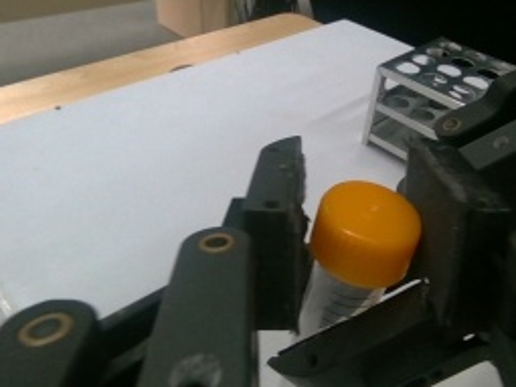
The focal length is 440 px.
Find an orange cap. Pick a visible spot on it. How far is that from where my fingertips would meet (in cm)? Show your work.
Where the fingertips would meet: pixel (346, 197), depth ≈ 11.4 cm
Orange cap: pixel (365, 231), depth ≈ 8.7 cm
Ahead = object depth - fingertip depth = 8.7 - 11.4 = -2.7 cm
Right of the fingertips ≈ 0.2 cm
Down from the fingertips ≈ 0.5 cm
Distance = sqrt(ahead^2 + right^2 + down^2) = sqrt((-2.7)^2 + 0.2^2 + 0.5^2) = 2.8 cm
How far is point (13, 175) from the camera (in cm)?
30.3
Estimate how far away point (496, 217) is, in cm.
7.1
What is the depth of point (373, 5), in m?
1.283
